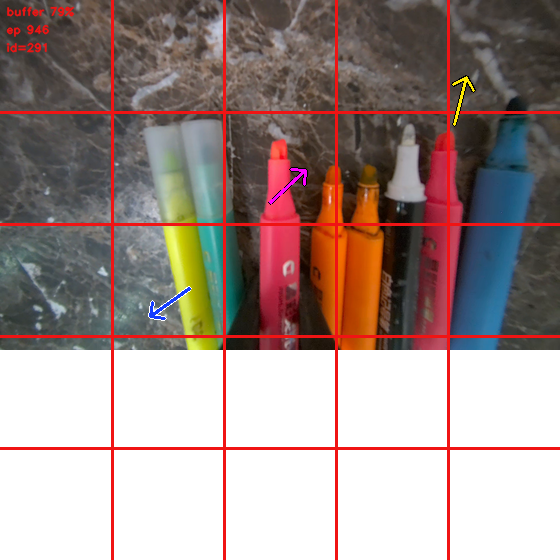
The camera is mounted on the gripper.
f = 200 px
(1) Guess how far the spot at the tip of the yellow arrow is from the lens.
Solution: Depth: 3.2 inches.
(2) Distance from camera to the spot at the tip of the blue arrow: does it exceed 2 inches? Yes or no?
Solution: Yes.
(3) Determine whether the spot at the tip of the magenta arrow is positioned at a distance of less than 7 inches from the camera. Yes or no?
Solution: Yes.
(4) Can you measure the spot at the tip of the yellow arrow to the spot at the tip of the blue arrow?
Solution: Roughly 7.1 inches in a straight line.
